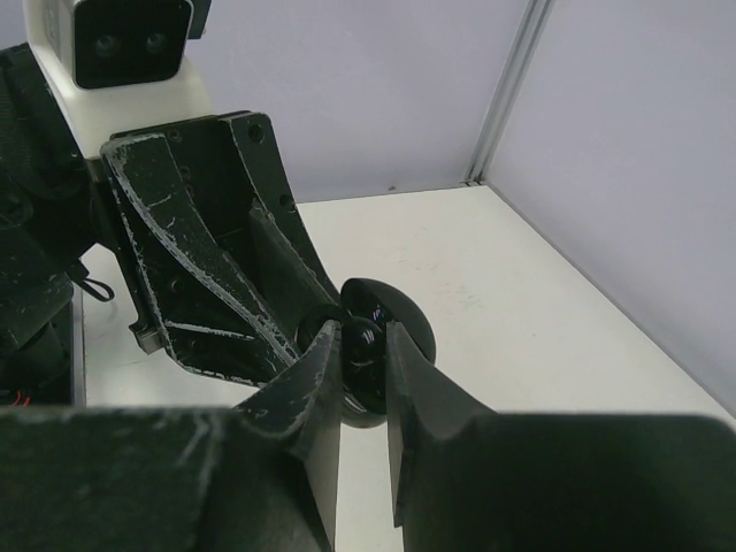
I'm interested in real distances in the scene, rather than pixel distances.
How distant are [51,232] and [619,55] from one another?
0.733 meters

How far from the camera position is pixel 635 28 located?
2.028 ft

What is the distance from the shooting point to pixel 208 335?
0.644 ft

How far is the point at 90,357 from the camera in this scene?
1.497 ft

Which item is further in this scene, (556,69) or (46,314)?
(556,69)

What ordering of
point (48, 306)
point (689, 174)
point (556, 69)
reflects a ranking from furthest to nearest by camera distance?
point (556, 69) > point (689, 174) > point (48, 306)

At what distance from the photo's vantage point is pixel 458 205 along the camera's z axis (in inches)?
32.04

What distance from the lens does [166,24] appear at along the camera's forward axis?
0.165m

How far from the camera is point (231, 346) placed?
0.191 meters

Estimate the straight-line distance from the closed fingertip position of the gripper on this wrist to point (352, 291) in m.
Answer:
0.023

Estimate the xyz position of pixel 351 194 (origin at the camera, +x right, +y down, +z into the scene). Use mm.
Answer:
(-36, -163, 865)

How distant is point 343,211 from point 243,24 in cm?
29.6

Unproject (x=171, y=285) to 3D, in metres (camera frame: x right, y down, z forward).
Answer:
(-0.083, 0.003, 0.187)

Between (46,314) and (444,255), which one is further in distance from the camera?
(444,255)

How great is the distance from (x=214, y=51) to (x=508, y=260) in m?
0.526

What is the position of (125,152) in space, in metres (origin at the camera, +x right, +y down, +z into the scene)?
(-0.087, -0.045, 0.159)

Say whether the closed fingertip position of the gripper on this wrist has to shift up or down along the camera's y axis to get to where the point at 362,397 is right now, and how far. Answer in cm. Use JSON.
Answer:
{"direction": "down", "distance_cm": 2.4}

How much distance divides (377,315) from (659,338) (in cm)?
65.5

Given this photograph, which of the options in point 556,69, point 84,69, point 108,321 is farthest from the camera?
point 556,69

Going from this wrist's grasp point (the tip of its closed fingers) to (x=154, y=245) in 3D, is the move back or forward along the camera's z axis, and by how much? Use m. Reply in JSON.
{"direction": "forward", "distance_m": 0.031}

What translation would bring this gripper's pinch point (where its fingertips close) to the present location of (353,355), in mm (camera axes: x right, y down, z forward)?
(-4, 9, 5)

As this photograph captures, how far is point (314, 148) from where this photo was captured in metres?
0.762

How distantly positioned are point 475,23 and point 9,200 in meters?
0.712

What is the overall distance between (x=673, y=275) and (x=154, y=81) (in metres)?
0.687

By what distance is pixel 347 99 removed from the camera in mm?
723

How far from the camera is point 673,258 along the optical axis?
24.55 inches

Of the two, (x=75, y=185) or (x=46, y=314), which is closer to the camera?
(x=75, y=185)
